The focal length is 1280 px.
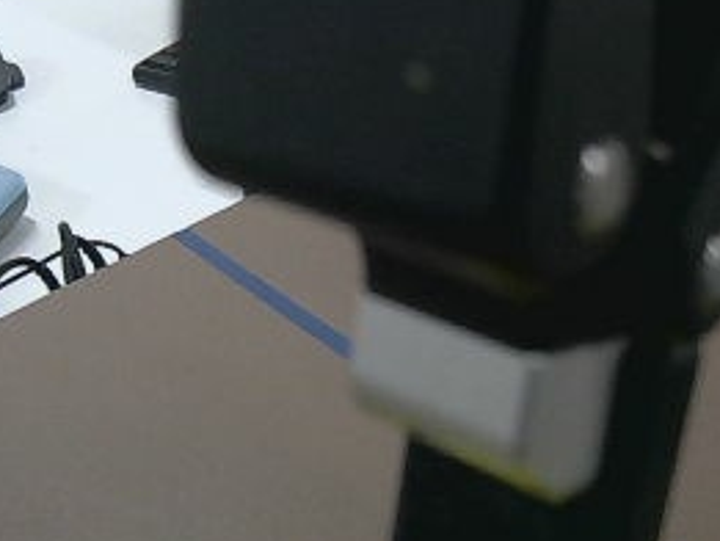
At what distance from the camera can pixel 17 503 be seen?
51.7 cm

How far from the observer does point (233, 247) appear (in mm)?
662

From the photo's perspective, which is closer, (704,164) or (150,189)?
(704,164)

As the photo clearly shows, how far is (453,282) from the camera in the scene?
101 mm

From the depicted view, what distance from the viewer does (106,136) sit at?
3.294 ft

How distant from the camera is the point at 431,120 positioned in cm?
8.5

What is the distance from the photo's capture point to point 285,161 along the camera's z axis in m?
0.094

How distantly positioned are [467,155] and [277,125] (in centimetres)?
1.6

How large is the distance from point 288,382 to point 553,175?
1.594 feet

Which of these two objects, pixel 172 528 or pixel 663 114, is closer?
pixel 663 114

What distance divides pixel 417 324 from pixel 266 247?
1.829 feet

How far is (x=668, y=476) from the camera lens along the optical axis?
0.115 metres

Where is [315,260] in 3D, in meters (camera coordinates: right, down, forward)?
(-0.022, -0.005, 0.643)

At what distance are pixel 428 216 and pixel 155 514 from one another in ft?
1.433

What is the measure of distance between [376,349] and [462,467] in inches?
0.79

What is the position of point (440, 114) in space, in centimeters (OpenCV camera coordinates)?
(0.5, -1.0, 8.5)

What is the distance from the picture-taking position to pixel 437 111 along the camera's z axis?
8.5cm

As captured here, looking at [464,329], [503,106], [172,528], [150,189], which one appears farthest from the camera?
[150,189]

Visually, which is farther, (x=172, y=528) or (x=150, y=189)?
(x=150, y=189)

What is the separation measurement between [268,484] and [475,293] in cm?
42.2

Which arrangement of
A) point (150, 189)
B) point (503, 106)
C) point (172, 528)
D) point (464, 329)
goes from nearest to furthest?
point (503, 106), point (464, 329), point (172, 528), point (150, 189)

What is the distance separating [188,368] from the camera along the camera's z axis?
58.0cm

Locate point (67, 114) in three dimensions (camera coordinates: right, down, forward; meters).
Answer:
(-0.236, -0.126, 1.043)
